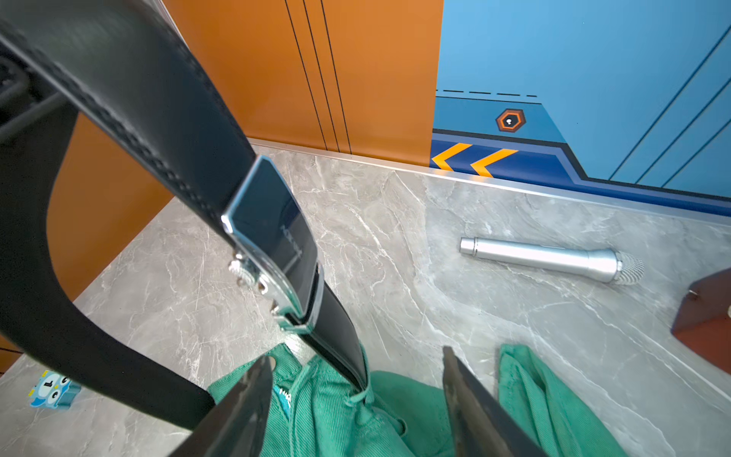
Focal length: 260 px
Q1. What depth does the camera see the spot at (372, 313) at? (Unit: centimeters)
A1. 41.1 centimeters.

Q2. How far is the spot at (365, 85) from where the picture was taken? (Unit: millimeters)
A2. 515 millimeters.

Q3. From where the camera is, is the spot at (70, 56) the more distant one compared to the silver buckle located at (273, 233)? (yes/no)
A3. No.

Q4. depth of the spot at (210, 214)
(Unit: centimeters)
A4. 8.2 centimeters.

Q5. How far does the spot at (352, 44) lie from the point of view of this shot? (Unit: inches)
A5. 18.3 inches.

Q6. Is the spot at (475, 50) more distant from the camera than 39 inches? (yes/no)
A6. No.

